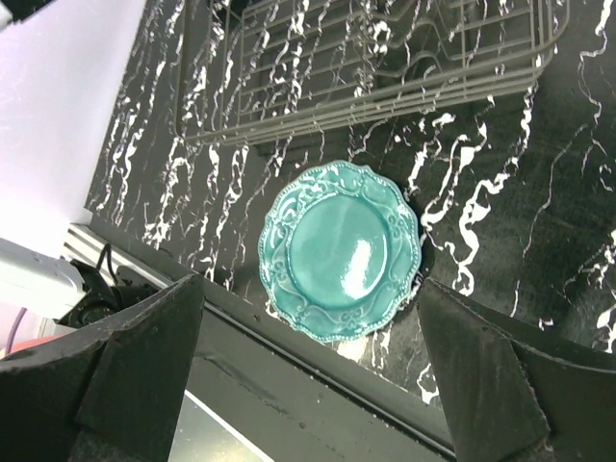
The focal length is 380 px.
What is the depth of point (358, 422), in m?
0.416
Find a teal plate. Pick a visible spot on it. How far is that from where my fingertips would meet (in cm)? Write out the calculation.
Where the fingertips would meet: pixel (307, 284), depth: about 14.9 cm
Teal plate: pixel (341, 254), depth: about 44.4 cm
Forward = object depth - fingertip depth = 44.4 - 14.9 = 29.5 cm
Right of the fingertips: about 3.6 cm
Down from the fingertips: about 0.3 cm
Straight-line distance = sqrt(forward^2 + right^2 + down^2) = sqrt(29.5^2 + 3.6^2 + 0.3^2) = 29.7 cm
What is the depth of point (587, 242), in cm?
33.0
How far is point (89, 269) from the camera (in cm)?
52.4
